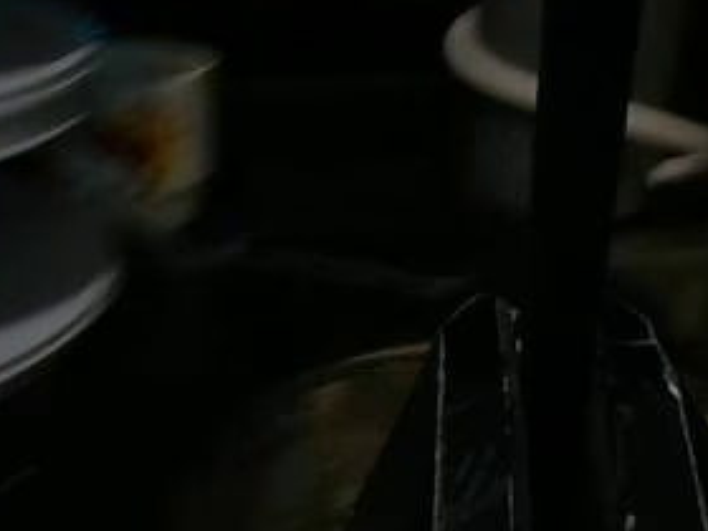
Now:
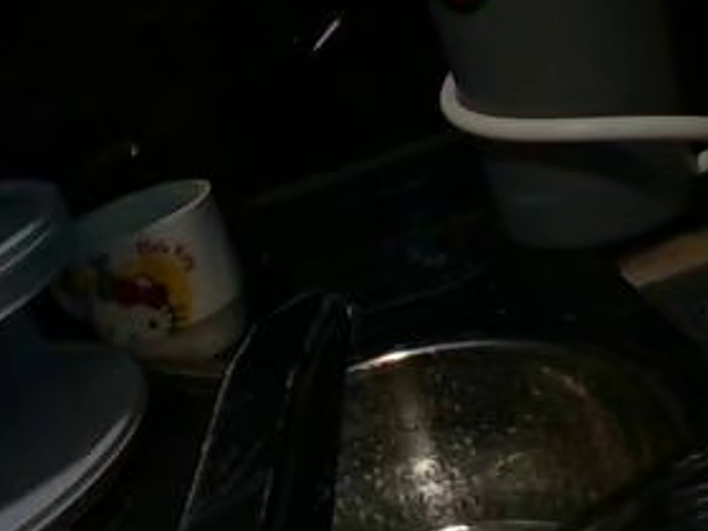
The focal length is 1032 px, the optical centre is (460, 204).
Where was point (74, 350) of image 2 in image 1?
[32, 188]
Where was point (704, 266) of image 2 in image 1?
[661, 266]
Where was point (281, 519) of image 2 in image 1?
on the gripper
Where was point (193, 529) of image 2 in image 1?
on the gripper
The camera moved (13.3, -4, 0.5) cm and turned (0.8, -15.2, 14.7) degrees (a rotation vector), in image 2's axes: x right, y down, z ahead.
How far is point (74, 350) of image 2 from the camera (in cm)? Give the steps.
Same point in image 1: (32, 188)
Lens distortion: small
With the camera's turn undone = (32, 188) rotated by (-0.8, 15.2, -14.7) degrees = (335, 271)
Shift in x = 335 - 74 = 261 px
Pixels from centre = 335 - 460 = -125 px
Depth = (focal length · move right - pixels from centre · move ahead) / shift = (1032 · 13.3 - (-125) · 0.5) / 261 = (13725.6 - (-62.5)) / 261 = 13788.1 / 261 = 52.8 cm
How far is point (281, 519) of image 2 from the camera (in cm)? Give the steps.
Same point in image 1: it moves with the camera, so can't triangulate
Estimated depth ≈ 7.2 cm
